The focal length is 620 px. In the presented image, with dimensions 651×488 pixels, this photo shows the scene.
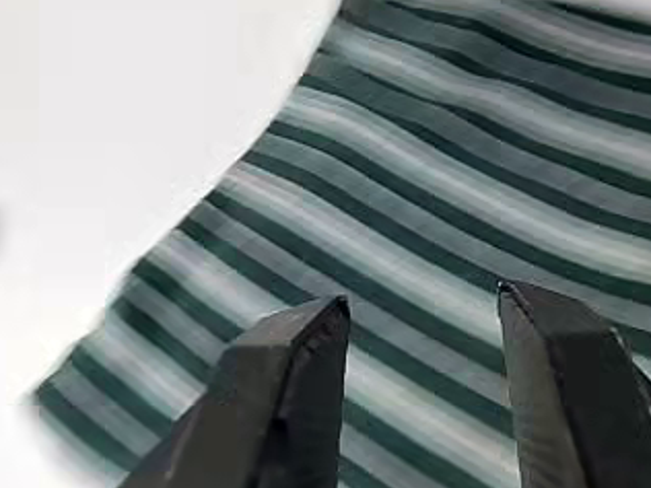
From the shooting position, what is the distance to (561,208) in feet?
0.72

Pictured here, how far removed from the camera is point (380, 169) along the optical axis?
0.25 meters

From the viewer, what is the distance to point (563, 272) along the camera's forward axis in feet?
0.68

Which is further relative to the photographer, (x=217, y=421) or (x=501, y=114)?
(x=501, y=114)

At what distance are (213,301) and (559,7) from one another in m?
0.19

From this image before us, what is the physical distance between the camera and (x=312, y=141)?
27.1 centimetres

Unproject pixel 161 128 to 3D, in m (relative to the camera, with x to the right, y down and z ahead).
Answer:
(-0.078, -0.055, 0.314)

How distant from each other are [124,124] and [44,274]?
85 mm

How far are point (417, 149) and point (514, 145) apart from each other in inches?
1.52

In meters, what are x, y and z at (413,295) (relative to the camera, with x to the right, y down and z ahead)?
(0.032, 0.019, 0.224)

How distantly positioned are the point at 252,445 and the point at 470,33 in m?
0.24

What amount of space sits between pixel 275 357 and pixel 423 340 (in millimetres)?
147

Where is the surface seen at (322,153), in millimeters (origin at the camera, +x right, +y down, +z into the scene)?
(-1, -38, 267)

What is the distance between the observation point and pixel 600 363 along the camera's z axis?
67 mm

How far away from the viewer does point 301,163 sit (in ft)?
0.88

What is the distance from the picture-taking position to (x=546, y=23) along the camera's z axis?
0.26 m

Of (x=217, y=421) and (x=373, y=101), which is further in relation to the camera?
(x=373, y=101)

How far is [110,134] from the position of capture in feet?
1.08

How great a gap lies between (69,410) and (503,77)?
0.22 m

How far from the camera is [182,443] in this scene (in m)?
0.06
